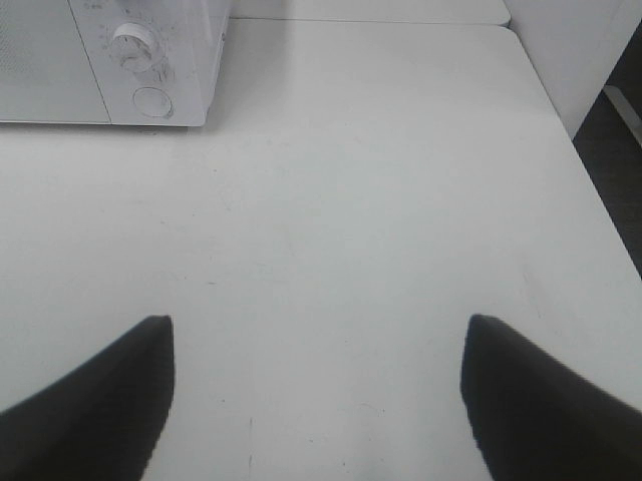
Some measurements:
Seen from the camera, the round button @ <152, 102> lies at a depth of 49 centimetres.
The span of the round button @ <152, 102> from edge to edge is 4 centimetres.
